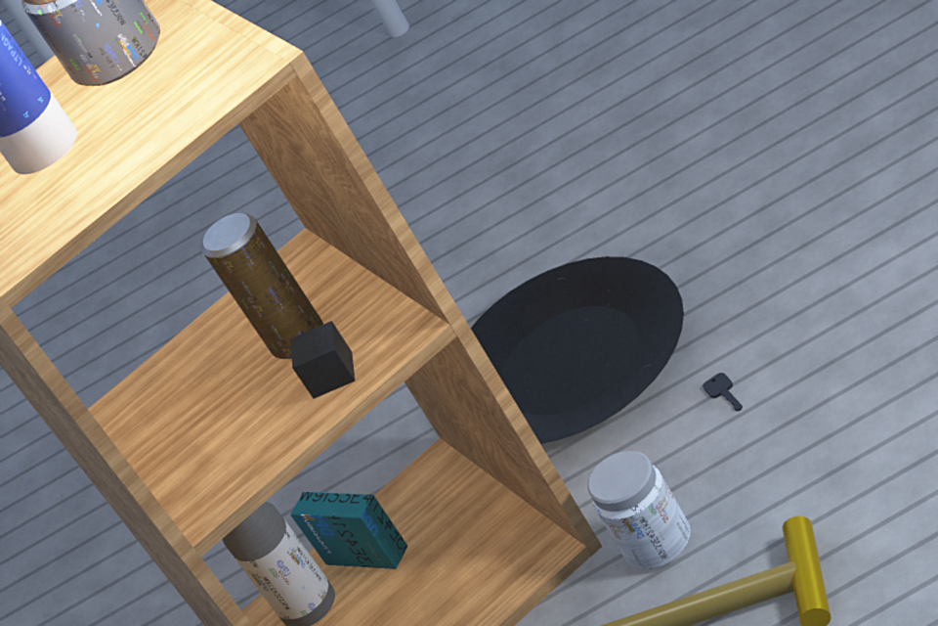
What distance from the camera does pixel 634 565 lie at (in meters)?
2.173

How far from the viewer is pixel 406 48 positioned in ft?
9.827

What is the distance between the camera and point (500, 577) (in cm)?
222.9

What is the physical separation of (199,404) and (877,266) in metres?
0.683

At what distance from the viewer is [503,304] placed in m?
2.510

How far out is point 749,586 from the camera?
2073 millimetres

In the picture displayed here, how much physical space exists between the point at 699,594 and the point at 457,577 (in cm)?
26.6

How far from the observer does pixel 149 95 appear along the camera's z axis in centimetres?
191.7

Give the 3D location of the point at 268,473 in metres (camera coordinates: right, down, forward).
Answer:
(-0.167, 0.134, 1.997)

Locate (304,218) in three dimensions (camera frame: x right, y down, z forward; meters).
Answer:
(-0.151, -0.087, 2.210)

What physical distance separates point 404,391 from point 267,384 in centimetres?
43.7

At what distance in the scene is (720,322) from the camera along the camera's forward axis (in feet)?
7.784

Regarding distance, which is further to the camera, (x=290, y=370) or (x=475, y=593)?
(x=475, y=593)

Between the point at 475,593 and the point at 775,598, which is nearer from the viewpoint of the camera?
the point at 775,598

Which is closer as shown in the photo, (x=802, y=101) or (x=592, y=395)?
(x=592, y=395)

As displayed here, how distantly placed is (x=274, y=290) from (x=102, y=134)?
22.6 cm

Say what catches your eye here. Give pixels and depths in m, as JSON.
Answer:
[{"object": "plate", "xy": [581, 340], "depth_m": 2.437}, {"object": "key", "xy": [721, 388], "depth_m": 2.297}]

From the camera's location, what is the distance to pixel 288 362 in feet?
6.876
